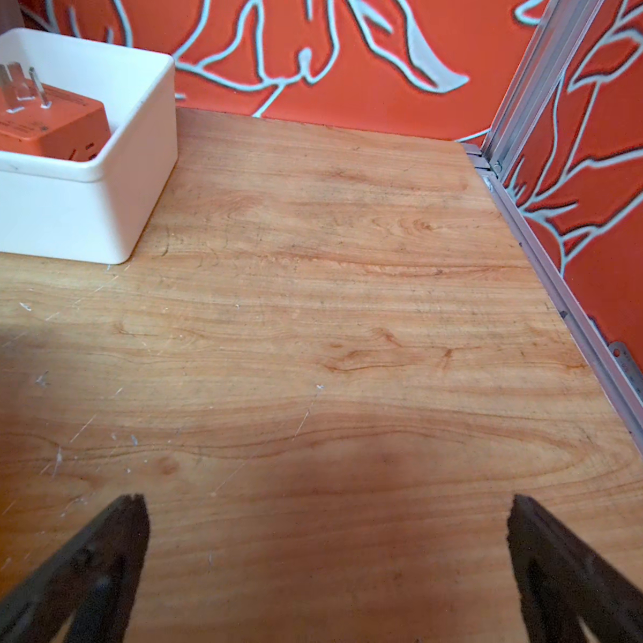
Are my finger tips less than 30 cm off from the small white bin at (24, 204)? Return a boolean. true
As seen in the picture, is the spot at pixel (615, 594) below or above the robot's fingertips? below
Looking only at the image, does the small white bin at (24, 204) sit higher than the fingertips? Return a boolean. true
